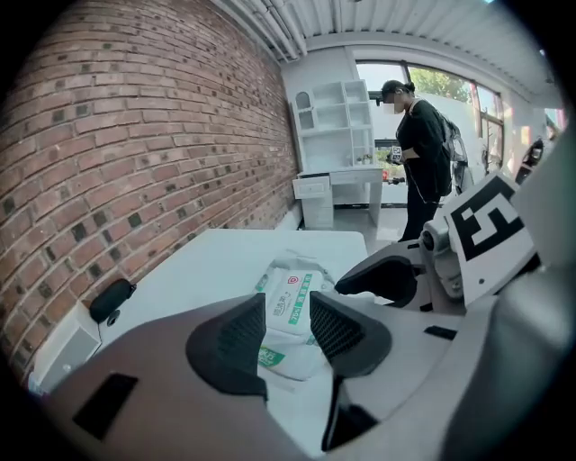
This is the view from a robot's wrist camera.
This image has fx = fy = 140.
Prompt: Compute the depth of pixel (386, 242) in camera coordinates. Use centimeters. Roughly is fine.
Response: 130 centimeters.

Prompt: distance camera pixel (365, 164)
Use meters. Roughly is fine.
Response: 1.57 meters.

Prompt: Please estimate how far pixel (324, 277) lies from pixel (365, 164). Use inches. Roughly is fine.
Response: 77 inches.

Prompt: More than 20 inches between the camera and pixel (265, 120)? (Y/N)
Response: Y.

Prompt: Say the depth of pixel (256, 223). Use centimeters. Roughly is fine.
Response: 99 centimeters.

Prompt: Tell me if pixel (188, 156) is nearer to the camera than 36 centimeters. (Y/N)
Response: N.

